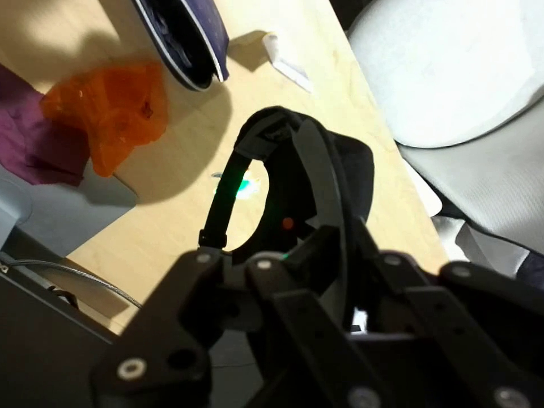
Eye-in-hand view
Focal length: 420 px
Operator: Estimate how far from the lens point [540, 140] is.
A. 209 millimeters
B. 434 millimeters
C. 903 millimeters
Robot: C.
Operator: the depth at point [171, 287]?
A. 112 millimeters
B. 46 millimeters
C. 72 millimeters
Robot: A.
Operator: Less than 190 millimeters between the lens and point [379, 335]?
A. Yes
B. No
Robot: A.
